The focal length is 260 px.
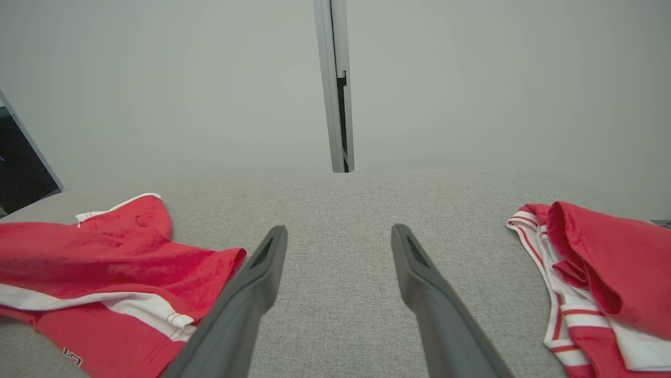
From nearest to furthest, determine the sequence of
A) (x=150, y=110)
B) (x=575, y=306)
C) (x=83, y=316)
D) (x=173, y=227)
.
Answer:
(x=575, y=306)
(x=83, y=316)
(x=173, y=227)
(x=150, y=110)

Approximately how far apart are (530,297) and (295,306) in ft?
0.62

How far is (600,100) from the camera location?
23.01 inches

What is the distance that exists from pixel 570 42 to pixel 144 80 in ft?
3.40

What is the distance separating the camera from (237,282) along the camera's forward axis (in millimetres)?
77

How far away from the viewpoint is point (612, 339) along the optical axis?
6.21 inches

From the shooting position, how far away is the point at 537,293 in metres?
0.21

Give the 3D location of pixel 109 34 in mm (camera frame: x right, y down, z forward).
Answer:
(-570, -440, 624)

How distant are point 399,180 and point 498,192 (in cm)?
13.8

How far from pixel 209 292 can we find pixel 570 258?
301mm

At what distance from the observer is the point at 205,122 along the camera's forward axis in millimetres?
721

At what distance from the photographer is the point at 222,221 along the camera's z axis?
1.086 ft

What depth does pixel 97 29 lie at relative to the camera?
61.8cm

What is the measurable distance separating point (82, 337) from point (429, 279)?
10.31 inches

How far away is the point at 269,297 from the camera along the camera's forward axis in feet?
0.27

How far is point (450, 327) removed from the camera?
0.07m

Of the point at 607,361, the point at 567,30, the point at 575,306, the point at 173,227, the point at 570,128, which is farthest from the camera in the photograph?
the point at 570,128

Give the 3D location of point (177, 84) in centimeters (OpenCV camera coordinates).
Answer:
(-41.9, -32.8, 67.6)

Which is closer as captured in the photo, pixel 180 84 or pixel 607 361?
pixel 607 361

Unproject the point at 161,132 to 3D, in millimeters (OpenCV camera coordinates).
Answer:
(-511, -223, 750)

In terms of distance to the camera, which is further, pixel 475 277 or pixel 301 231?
pixel 301 231

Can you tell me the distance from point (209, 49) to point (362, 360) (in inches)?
29.34
